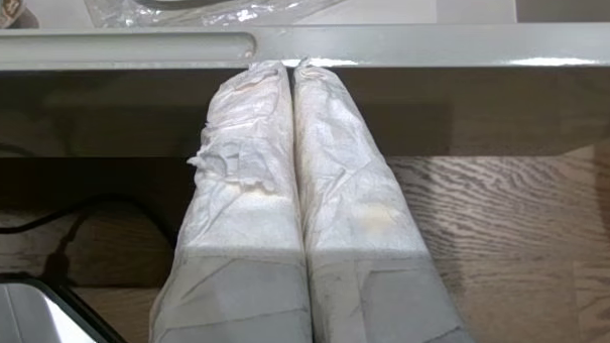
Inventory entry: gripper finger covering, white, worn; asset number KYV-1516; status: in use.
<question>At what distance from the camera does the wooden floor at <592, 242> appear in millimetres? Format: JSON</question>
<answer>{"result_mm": 853}</answer>
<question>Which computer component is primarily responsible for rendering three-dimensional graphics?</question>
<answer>The graphics processing unit (GPU)</answer>
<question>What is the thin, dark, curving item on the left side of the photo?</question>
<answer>A black cable</answer>
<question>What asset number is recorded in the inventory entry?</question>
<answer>The recorded asset number is KYV-1516.</answer>
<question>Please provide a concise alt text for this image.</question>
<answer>Two gripper fingers wrapped in worn white material extend toward a pale horizontal edge above a wood-grain surface.</answer>
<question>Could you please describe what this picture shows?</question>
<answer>The picture shows a downward view of two wrapped, tapering gripper fingers held close together, with a light-coloured ledge at the top, a wood-grain surface below and part of a dark-edged device in the lower left corner.</answer>
